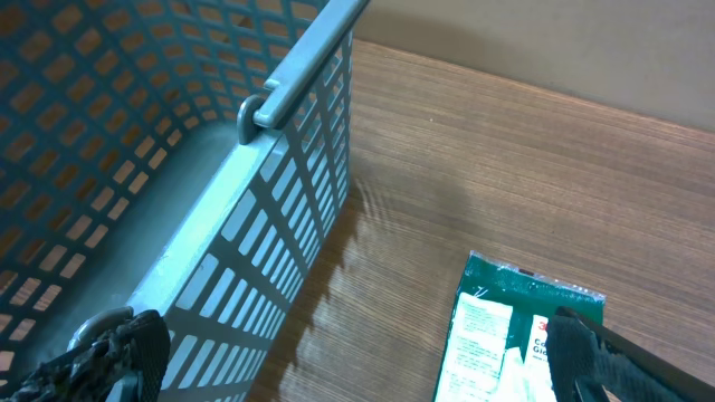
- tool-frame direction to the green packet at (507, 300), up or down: down
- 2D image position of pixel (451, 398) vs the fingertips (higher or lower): lower
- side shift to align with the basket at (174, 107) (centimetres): left by 22.4
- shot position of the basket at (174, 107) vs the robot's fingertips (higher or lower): higher
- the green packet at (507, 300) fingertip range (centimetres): 31.1
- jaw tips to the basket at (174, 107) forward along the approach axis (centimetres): 37.2
